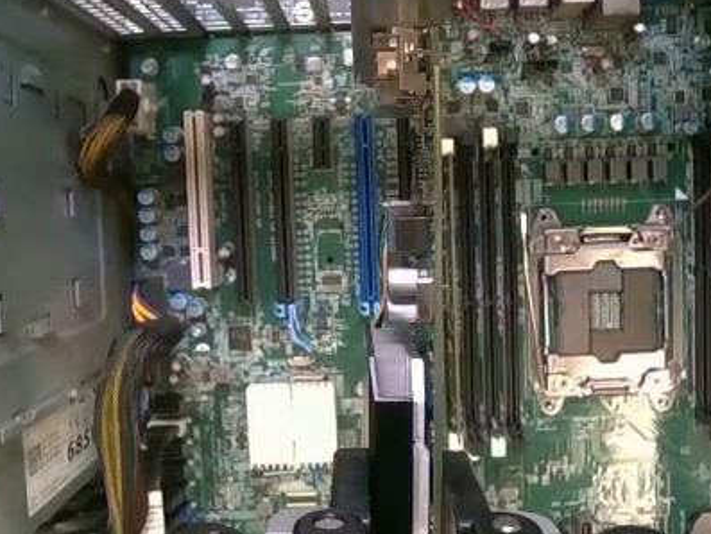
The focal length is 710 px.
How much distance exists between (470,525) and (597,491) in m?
0.268

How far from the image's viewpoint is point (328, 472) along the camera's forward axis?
0.363 m

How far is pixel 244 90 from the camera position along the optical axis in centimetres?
34.7

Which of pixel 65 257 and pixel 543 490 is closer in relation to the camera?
pixel 65 257

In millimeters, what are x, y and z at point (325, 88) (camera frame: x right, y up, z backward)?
(-15, 87, -345)

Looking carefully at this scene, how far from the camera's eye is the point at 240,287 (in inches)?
13.83

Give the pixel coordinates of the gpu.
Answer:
(396,411)

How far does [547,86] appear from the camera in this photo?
342 mm

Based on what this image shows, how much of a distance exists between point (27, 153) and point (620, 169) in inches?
10.27

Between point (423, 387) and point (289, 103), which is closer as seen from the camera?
point (423, 387)

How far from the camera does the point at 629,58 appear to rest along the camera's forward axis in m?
0.339

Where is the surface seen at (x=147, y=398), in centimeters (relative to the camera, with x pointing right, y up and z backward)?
(-10.4, -6.6, -35.5)

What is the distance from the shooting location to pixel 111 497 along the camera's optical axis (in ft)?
0.940

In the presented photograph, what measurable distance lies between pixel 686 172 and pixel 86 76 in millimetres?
287

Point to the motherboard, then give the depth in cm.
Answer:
(299, 249), 35.1 cm

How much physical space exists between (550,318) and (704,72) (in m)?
0.140

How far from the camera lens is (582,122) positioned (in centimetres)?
33.7

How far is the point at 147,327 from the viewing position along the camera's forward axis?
0.288 metres

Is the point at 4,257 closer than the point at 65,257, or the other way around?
the point at 4,257
